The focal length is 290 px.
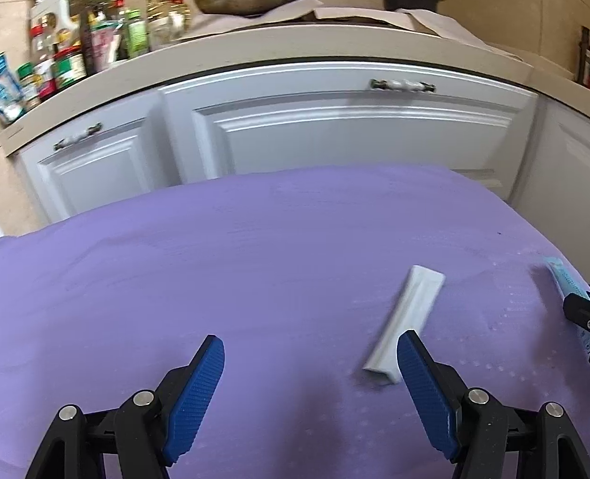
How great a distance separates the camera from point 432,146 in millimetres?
511

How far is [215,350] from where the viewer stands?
10.5cm

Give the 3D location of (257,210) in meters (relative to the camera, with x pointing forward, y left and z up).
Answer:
(0.256, 0.033, 0.026)

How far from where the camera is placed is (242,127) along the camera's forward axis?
445 millimetres

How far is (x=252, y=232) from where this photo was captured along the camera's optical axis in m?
0.23

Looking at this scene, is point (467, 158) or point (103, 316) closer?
point (103, 316)

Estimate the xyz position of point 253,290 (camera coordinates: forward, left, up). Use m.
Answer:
(0.187, 0.027, -0.033)

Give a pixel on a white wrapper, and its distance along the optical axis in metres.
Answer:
(405, 321), 0.154 metres

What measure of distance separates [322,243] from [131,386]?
165 mm

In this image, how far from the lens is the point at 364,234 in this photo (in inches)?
8.74

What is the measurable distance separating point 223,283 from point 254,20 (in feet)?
1.94

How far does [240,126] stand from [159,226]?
10.24 inches

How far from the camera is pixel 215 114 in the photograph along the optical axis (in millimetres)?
425

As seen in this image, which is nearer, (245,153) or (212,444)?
(212,444)

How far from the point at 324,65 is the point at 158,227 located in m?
0.34

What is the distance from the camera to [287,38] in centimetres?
38.7

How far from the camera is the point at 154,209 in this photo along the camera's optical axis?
0.27 metres

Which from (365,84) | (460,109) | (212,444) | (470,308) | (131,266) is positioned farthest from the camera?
(460,109)
